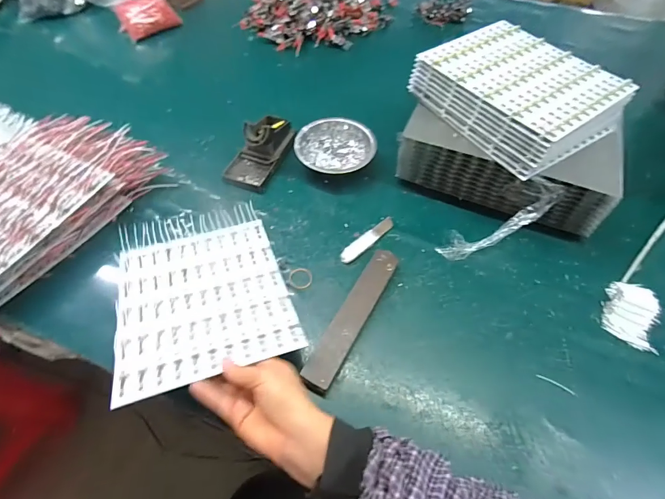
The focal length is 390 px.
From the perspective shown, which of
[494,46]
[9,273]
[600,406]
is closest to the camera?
[600,406]

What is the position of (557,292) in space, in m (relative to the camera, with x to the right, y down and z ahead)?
(0.301, 0.057, 0.519)

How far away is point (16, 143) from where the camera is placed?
0.579 m

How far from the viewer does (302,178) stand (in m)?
0.627

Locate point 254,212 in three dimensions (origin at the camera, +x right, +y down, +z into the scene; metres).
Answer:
(-0.117, -0.056, 0.583)

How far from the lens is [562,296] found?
51.5 centimetres

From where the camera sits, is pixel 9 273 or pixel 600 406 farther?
pixel 9 273

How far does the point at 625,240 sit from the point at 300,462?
550 mm

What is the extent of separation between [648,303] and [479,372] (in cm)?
24.7

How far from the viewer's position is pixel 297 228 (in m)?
0.570

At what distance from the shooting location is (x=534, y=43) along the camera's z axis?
599 mm

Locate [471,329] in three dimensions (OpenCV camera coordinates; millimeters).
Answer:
(172, 98, 479)

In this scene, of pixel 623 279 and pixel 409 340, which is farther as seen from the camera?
pixel 623 279

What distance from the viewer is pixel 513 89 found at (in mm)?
521

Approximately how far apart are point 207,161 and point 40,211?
0.803ft

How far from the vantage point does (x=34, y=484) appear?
0.934 meters

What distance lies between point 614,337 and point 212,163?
0.629 metres

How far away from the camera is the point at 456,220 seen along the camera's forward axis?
58.9cm

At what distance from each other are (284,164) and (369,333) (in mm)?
318

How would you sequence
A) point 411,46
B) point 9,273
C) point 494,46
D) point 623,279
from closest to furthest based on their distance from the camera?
point 9,273 → point 623,279 → point 494,46 → point 411,46

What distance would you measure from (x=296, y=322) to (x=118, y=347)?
0.197m

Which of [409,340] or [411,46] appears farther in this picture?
[411,46]

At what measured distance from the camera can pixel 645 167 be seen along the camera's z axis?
33.86 inches
